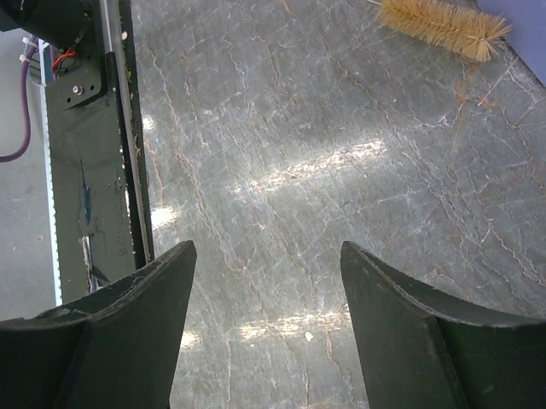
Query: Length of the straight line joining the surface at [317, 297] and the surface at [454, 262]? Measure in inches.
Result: Somewhere around 4.1 in.
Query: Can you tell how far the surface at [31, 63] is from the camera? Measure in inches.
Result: That's 17.7 in.
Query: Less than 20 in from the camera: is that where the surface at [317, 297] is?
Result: yes
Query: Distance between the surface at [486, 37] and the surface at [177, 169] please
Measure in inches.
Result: Estimated: 10.8 in.
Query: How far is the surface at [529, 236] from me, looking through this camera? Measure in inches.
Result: Maybe 8.5 in.
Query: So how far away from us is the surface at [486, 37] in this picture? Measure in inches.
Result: About 8.5 in from the camera.
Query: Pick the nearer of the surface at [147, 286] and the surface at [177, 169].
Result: Going with the surface at [147, 286].
